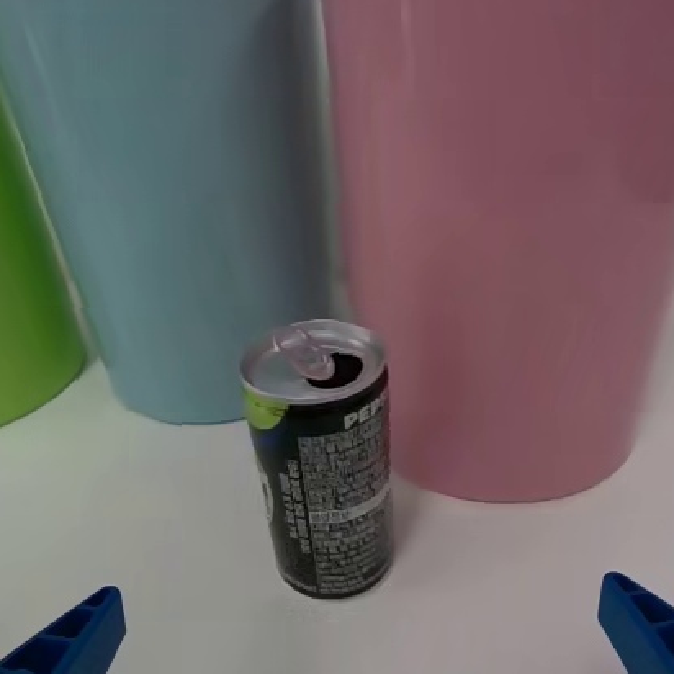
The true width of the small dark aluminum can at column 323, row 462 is five centimetres.
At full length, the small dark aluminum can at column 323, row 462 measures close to eleven centimetres.
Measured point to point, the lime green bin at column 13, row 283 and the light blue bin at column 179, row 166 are fourteen centimetres apart.
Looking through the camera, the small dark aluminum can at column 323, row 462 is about twenty-two centimetres away.
